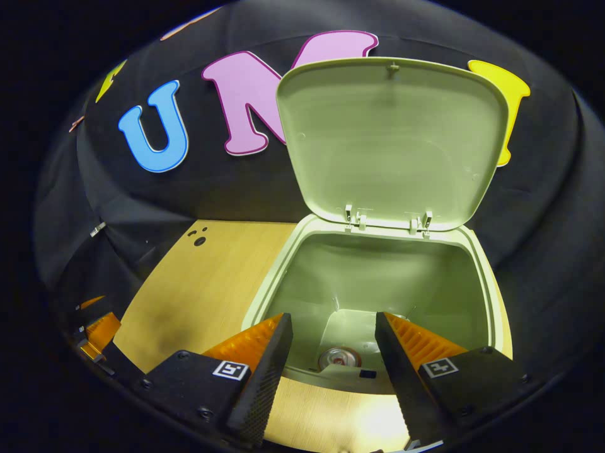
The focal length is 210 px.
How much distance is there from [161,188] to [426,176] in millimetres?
797

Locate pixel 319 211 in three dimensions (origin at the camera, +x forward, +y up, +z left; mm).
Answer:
(238, 20, -19)

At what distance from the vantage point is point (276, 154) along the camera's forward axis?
42.7 cm

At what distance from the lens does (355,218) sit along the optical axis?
0.755ft

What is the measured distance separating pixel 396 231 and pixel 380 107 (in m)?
0.154

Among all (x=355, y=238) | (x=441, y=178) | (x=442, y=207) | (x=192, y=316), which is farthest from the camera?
(x=192, y=316)

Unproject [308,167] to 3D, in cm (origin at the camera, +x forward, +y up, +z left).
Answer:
(19.3, 6.7, -0.5)

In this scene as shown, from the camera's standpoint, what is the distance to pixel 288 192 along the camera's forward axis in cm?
53.9

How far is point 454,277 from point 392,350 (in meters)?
0.163

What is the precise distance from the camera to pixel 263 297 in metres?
0.157

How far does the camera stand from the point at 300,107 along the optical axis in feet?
0.469

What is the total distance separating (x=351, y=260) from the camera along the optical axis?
29.3 centimetres

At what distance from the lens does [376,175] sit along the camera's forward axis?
0.582 feet

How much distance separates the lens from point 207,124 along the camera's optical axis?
1.251 ft

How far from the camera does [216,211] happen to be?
27.97 inches

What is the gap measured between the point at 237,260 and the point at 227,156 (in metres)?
0.349

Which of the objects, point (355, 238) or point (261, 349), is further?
point (355, 238)

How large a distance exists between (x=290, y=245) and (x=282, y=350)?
0.123 m

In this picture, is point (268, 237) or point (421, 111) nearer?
point (421, 111)

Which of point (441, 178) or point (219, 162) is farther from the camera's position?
point (219, 162)

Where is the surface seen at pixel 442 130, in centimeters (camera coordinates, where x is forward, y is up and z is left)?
(11.6, 9.0, -10.7)

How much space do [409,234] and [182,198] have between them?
741 millimetres

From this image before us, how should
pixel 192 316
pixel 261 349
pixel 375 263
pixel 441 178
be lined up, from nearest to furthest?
pixel 261 349, pixel 441 178, pixel 375 263, pixel 192 316
